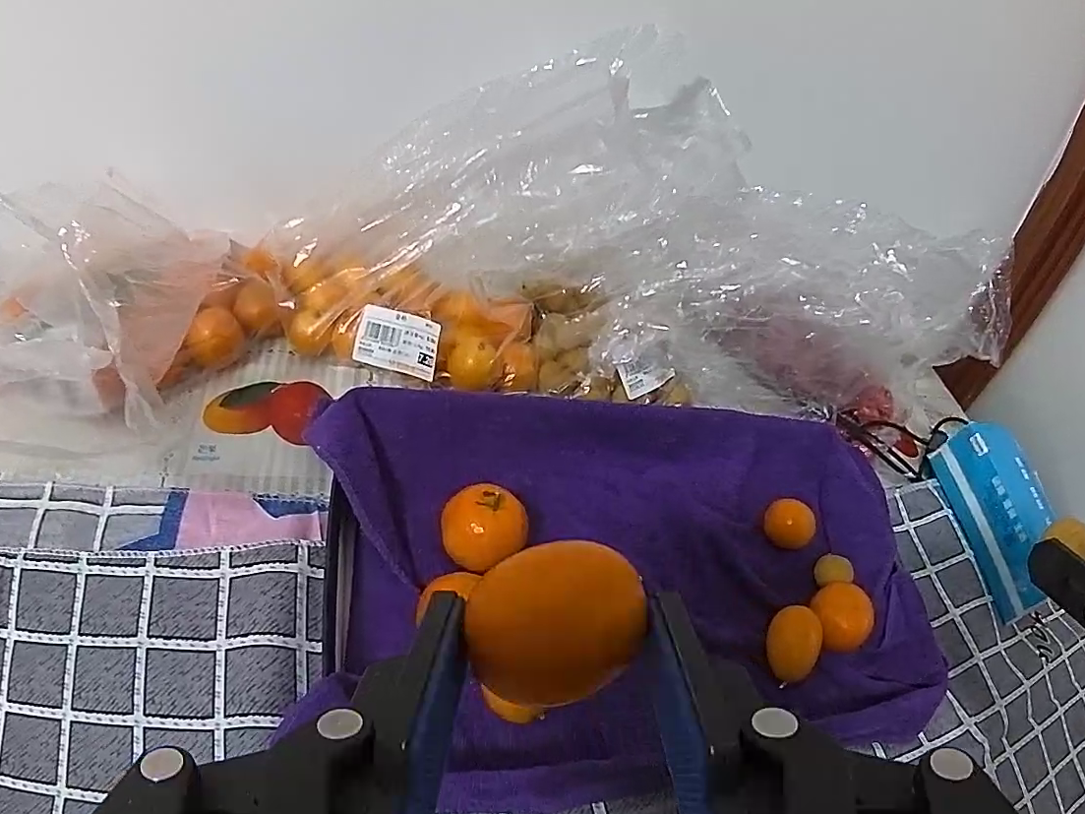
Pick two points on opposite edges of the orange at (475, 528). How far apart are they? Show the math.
Actual size: about 4.2 cm
Endpoints: (445, 548), (519, 502)
Size in pixels = sqrt((519 - 445)^2 + (548 - 502)^2) = 87 px
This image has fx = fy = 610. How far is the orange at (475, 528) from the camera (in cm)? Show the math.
Depth = focal length * actual size / size in pixels = 610 * 4.2 / 87 = 29.4 cm
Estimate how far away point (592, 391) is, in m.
0.382
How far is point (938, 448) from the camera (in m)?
0.450
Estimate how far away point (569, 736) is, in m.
0.256
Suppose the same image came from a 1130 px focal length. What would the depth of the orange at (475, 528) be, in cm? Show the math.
Depth = focal length * actual size / size in pixels = 1130 * 4.2 / 87 = 54.6 cm
